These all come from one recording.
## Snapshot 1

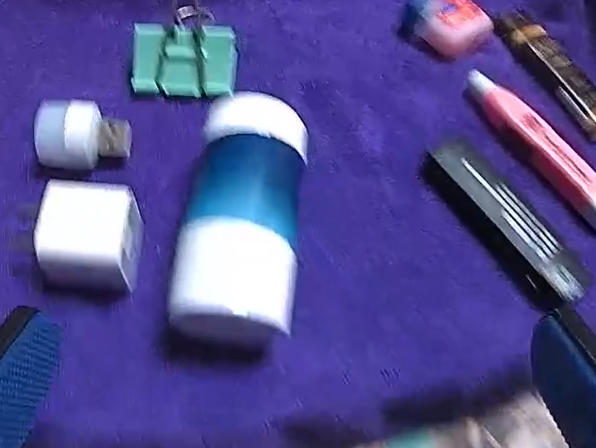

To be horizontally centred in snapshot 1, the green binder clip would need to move right.
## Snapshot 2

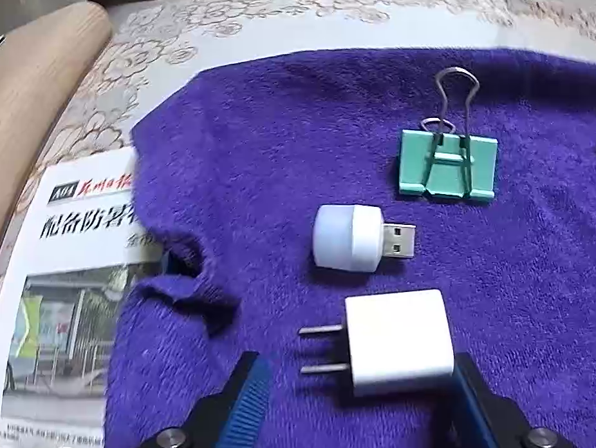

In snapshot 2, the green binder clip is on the right.
